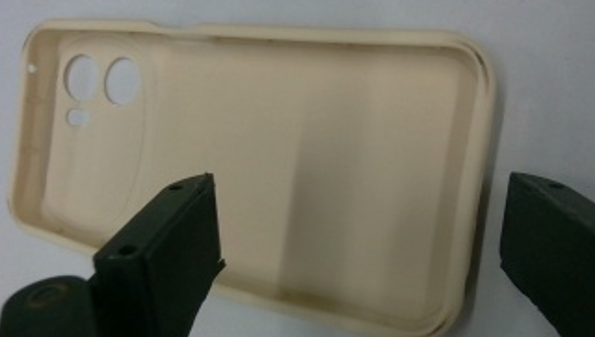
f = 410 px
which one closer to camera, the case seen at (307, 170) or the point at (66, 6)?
the case seen at (307, 170)
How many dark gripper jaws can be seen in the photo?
Two
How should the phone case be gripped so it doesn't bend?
Gently, by its outer edges
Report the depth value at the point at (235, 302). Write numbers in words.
five inches
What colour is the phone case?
Beige
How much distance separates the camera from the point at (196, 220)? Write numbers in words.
three inches
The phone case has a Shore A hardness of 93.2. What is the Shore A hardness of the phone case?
The phone case has a Shore A hardness of 93.2.
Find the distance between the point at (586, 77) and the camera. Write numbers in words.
four inches
